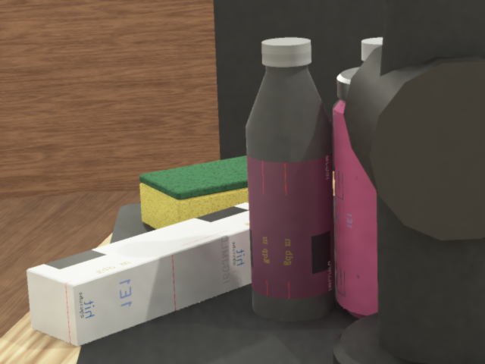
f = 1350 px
What's the depth to the bottle near (290, 189)? [cm] No need to be exact. Answer in JSON. Answer: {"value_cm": 82}
What's the depth to the box near (141, 277)? [cm] No need to be exact. Answer in JSON. Answer: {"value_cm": 84}
What's the depth to the surface at (469, 179)? [cm] No need to be exact. Answer in JSON. Answer: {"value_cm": 64}
